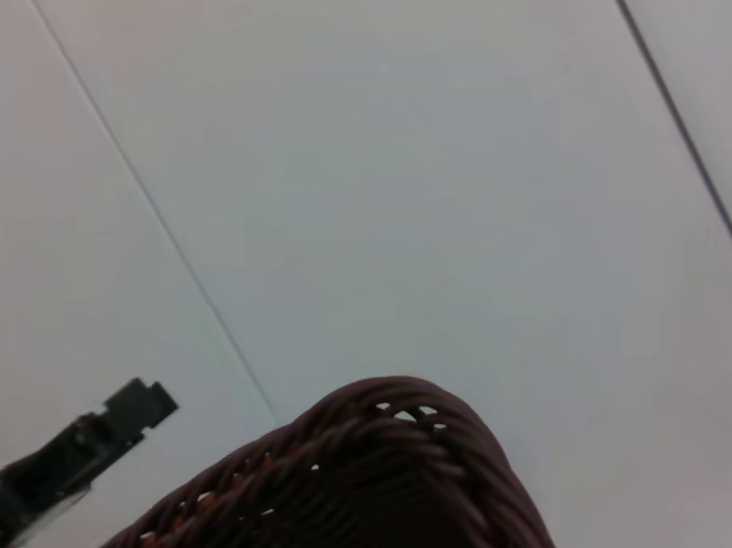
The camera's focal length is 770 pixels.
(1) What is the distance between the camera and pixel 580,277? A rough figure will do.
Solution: 42 cm
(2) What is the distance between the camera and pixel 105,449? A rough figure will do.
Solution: 34 cm
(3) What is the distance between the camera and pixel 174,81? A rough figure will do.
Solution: 53 cm
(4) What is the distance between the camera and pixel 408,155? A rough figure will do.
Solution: 45 cm
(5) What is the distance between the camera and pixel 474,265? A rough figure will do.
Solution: 45 cm
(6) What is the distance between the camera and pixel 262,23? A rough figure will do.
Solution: 47 cm
